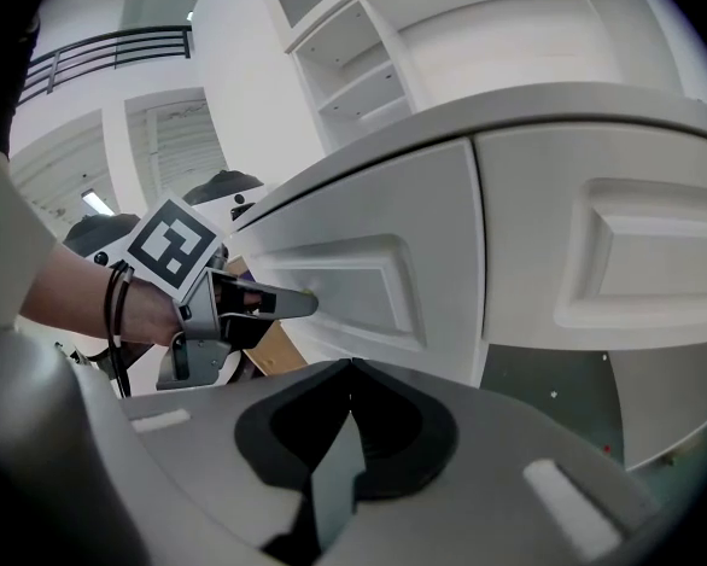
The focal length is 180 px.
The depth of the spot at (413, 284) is 13.0 centimetres.
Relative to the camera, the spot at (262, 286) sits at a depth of 15.7 centimetres.
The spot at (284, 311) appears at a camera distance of 17.6 centimetres.
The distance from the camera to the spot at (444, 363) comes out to 16.0 centimetres.
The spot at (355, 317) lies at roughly 20.3 centimetres from the camera.
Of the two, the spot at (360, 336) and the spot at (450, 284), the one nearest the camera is the spot at (450, 284).
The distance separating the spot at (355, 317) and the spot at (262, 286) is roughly 10.3 centimetres.
